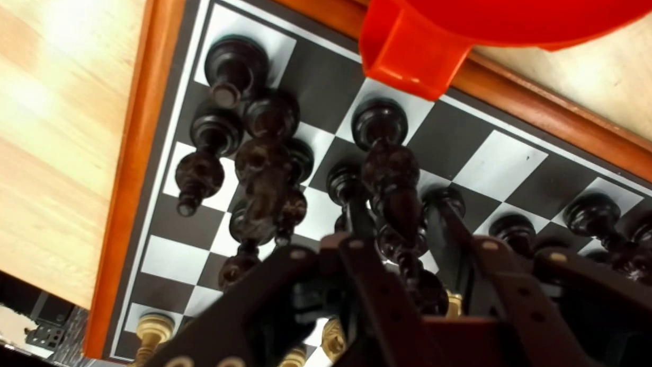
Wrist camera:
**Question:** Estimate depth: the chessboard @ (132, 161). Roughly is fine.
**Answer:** 23 centimeters

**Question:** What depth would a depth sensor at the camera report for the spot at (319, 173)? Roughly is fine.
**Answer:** 23 centimeters

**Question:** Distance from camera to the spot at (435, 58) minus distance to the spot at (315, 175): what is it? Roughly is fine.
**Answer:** -10 centimeters

